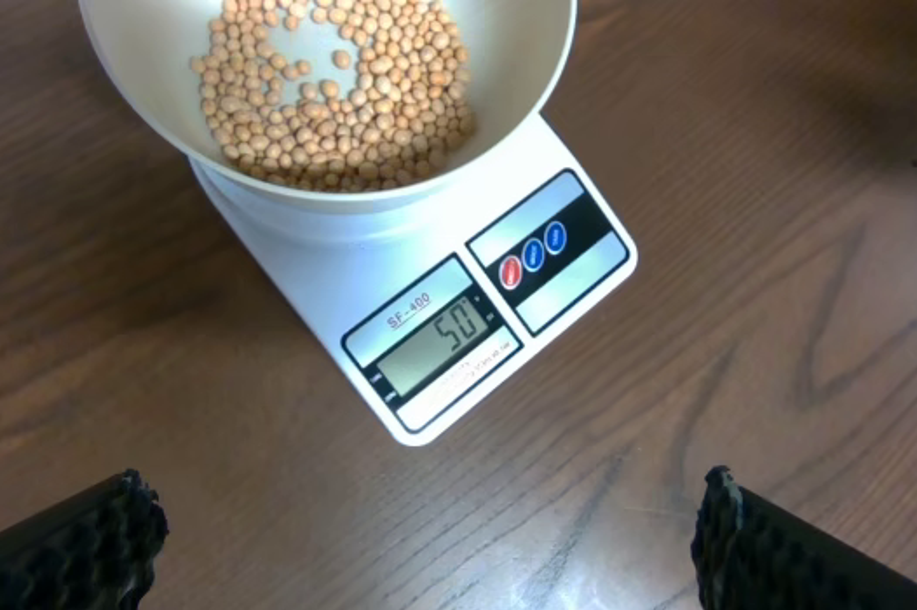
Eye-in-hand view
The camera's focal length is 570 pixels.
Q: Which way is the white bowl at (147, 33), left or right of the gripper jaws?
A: left
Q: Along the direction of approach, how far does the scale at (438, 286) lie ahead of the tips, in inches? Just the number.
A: 6.7
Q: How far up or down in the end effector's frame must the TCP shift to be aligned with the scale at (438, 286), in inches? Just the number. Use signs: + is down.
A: 1.2
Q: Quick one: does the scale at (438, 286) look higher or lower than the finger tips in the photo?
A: higher
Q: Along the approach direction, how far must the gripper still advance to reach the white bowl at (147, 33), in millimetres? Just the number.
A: 160
